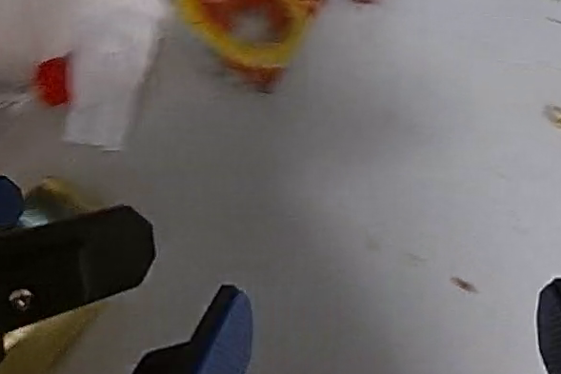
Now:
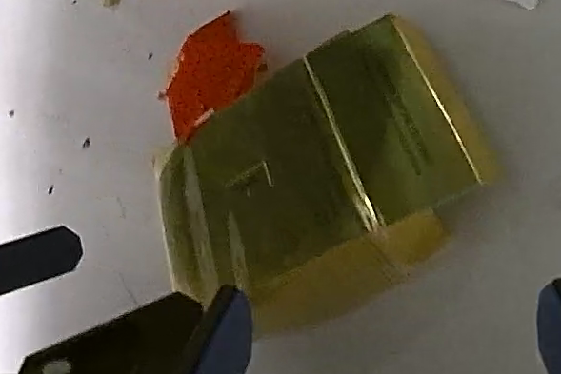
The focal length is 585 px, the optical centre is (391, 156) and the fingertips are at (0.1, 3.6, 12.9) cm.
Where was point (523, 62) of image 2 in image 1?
[122, 178]
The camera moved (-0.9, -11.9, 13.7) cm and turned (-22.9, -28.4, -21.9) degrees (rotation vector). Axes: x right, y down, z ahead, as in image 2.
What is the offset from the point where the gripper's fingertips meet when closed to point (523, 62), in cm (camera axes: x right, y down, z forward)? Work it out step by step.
Same point in image 1: (122, 178)
Lens distortion: noticeable, but triangulation still works here
Corrected for the turn = (122, 178) rotated by (22.9, 28.4, 21.9) degrees = (474, -105)
Shift in y = -105 - 62 = -167 px
Pixels from centre = -105 - 156 = -261 px
Depth = (focal length * move down - pixels from centre * move ahead) / shift = (585 * (-11.9) - (-261) * 13.7) / (-167) = (-6961.5 - (-3575.7)) / (-167) = -3385.8 / (-167) = 20.3 cm
Right of the camera: about 4.7 cm
Down from the camera: about -3.3 cm
Offset = (right, down, depth) - fingertips = (4.7, -3.3, 20.3) - (0.1, 3.6, 12.9) = (4.6, -6.9, 7.4) cm
Between the fingers? no
